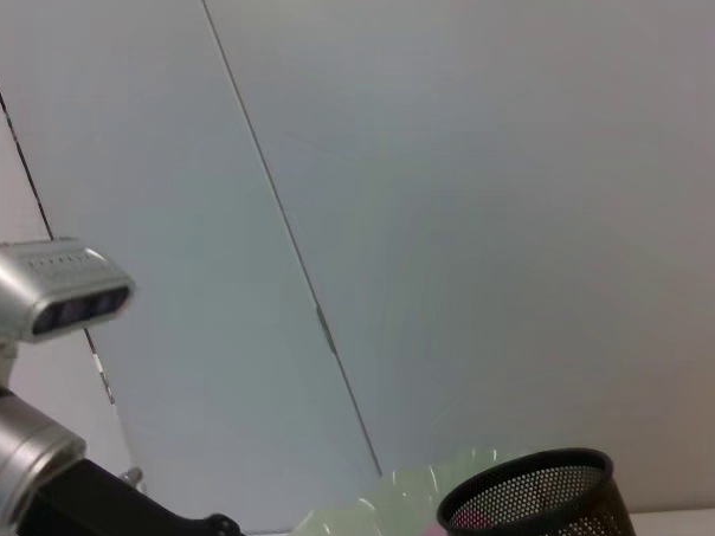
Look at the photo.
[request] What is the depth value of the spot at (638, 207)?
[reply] 45.5 cm
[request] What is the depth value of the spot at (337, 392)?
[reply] 65.8 cm
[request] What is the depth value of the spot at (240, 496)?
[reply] 78.6 cm
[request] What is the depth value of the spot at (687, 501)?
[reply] 47.9 cm
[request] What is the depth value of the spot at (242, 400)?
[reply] 74.8 cm
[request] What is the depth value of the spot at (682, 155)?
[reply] 43.3 cm
